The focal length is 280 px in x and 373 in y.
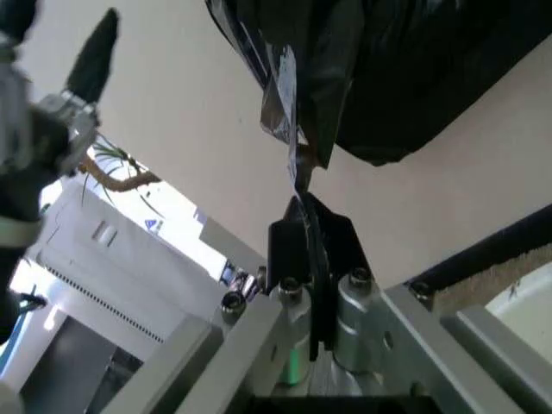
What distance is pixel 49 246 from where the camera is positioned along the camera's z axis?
43.84 inches

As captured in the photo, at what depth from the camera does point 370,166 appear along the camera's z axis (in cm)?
47.7

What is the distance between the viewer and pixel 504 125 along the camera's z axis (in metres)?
0.367

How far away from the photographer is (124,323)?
47.33 inches

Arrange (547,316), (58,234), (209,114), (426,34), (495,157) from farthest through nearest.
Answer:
(58,234), (209,114), (495,157), (426,34), (547,316)

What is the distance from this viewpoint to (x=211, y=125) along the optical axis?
548 mm

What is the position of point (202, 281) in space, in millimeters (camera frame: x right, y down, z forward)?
(-342, 271, 1381)

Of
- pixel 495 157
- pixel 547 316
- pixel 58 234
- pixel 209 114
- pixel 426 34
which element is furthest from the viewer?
pixel 58 234

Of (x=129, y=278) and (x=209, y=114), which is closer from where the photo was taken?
(x=209, y=114)

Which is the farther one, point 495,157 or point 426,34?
point 495,157

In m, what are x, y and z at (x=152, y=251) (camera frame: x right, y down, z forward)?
(-0.551, 0.151, 1.294)

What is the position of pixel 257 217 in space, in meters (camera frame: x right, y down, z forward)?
(-0.034, 0.018, 0.671)

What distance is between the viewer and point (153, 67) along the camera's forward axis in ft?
1.683

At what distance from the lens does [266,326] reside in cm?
7.5

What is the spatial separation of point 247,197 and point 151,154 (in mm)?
242

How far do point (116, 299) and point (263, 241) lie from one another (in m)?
0.820

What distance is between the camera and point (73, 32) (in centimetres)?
52.5

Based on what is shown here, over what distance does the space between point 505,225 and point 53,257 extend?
141.8 cm

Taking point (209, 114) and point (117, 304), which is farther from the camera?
point (117, 304)

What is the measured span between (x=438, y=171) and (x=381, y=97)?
0.182 m

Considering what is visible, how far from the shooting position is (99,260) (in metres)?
1.184

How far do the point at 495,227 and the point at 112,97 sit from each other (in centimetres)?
74.7

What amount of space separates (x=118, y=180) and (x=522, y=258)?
1268 millimetres
